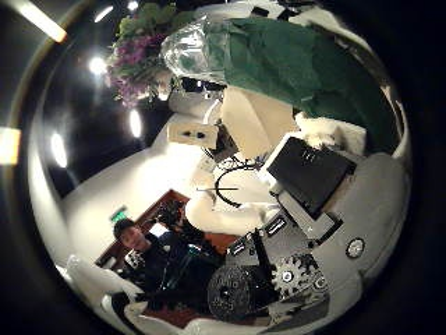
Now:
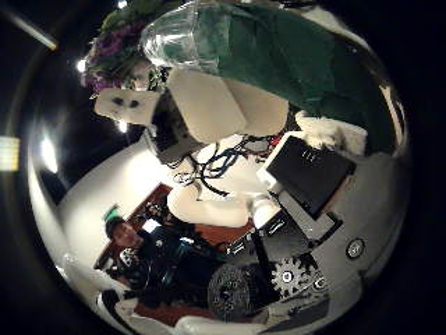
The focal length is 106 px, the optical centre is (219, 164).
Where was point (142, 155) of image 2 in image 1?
[156, 158]
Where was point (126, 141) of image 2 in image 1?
[140, 144]
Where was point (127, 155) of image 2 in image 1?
[141, 157]
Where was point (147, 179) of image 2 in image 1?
[159, 182]
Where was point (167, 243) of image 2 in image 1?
[176, 248]
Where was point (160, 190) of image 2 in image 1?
[170, 196]
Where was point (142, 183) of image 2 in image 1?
[153, 187]
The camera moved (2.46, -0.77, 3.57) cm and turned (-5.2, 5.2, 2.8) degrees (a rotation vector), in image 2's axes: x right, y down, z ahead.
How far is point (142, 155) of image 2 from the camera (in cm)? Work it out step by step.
In image 1: (156, 158)
Lens distortion: too large to triangulate
Estimated depth ≈ 205.4 cm
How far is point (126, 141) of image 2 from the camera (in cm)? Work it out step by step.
In image 1: (140, 144)
Lens distortion: too large to triangulate
Estimated depth ≈ 227.9 cm
